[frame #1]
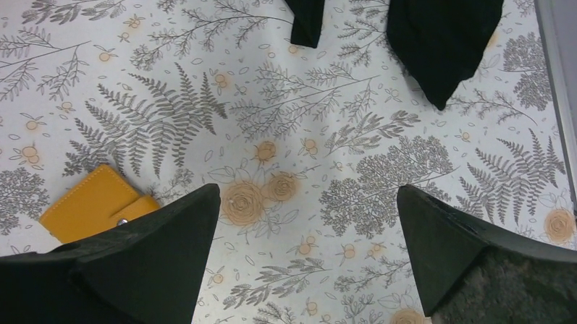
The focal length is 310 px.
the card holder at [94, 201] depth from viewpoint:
27.2 centimeters
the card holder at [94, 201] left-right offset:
18.8 centimeters to the left
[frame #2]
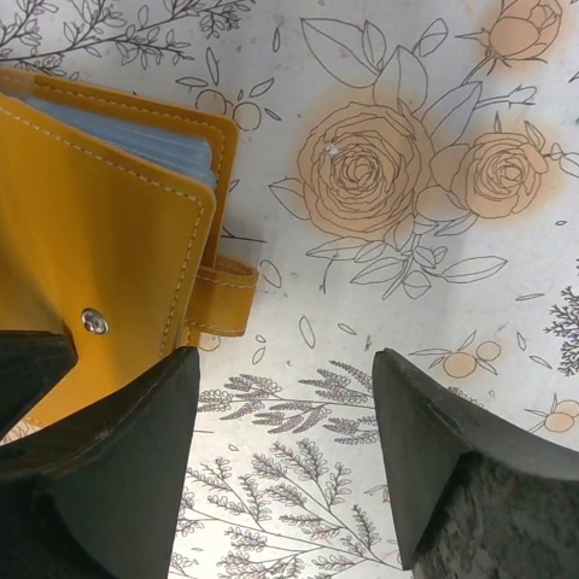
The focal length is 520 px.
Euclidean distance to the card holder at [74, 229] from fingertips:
6.6 centimeters
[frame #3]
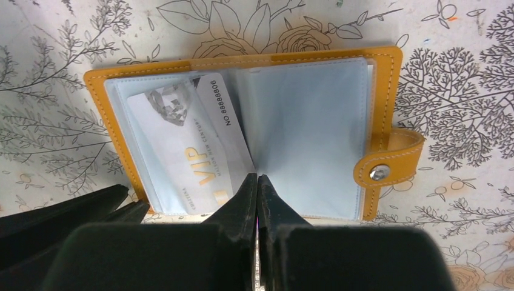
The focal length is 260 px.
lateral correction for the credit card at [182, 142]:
4.3 centimeters to the left
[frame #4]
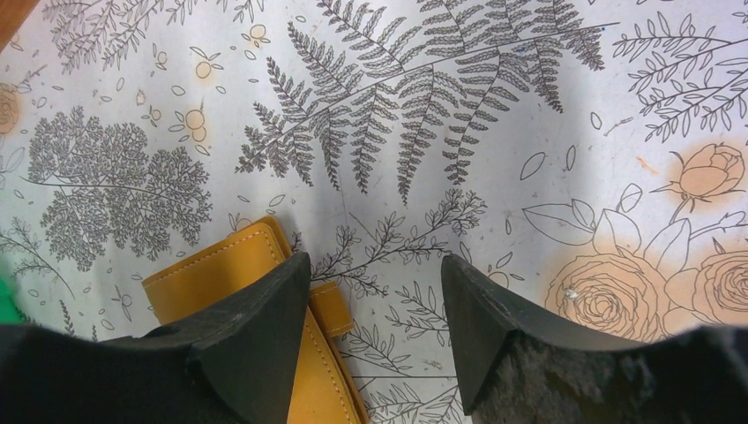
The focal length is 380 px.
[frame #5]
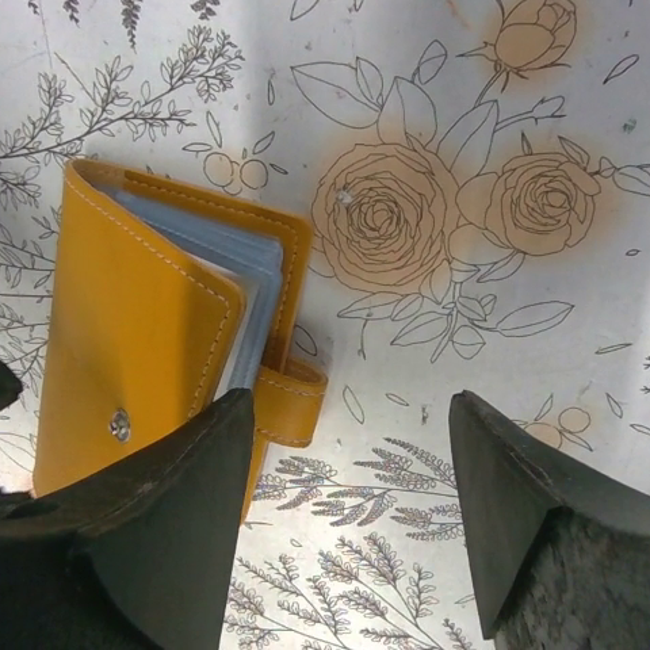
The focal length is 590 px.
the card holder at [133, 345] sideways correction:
5.3 centimeters to the left
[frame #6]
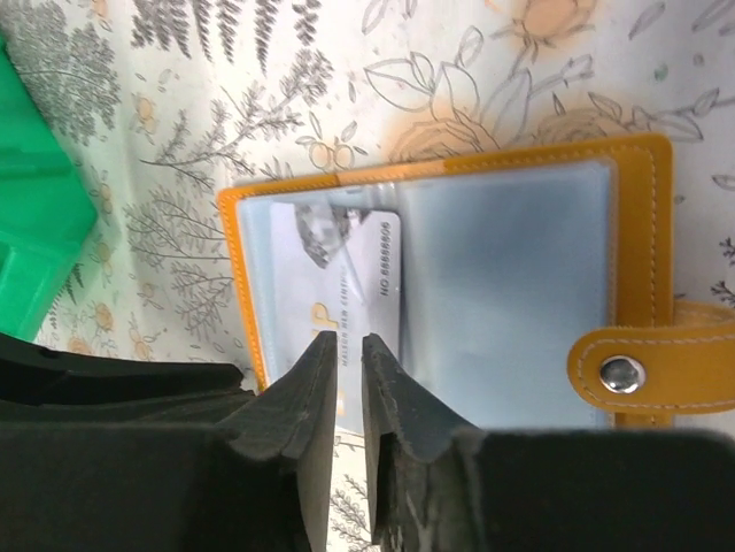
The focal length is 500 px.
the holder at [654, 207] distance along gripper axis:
1.1 centimeters
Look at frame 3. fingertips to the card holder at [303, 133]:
3.7 centimeters
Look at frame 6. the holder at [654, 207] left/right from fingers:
7.6 centimeters to the right
